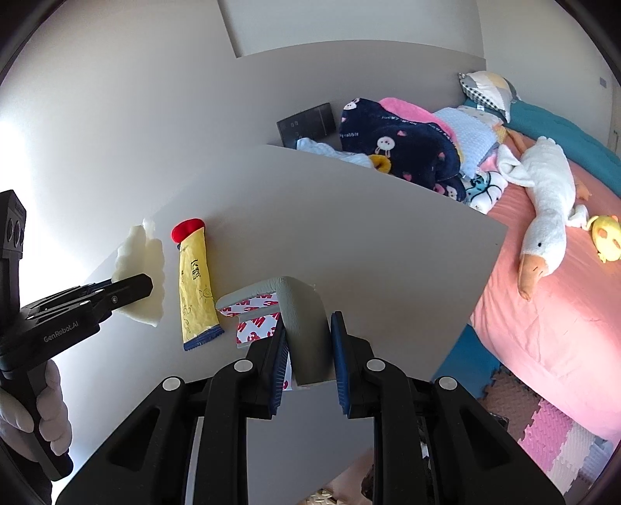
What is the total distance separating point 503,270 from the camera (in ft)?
1.548

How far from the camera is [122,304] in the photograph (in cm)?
12.6

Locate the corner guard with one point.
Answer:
(307, 330)

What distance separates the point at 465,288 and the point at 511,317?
57.4cm

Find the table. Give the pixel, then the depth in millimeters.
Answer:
(349, 233), 239 millimeters

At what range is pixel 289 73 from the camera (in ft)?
1.362

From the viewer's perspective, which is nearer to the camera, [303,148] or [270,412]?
[270,412]

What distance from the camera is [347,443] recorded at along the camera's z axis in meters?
0.120

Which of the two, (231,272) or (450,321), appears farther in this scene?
(231,272)

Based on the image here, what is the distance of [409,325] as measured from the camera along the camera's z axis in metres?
0.164

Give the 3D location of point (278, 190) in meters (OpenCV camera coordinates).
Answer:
(-0.045, -0.101, 0.327)

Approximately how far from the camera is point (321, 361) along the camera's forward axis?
10.0cm

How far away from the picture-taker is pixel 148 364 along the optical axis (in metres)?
0.183

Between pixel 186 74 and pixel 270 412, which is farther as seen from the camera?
pixel 186 74

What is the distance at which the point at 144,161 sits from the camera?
32.9 cm

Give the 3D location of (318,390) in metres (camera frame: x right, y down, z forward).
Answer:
(0.006, 0.090, 0.149)

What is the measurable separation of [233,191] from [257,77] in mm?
273

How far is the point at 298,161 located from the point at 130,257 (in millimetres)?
309

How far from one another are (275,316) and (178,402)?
8.0 cm
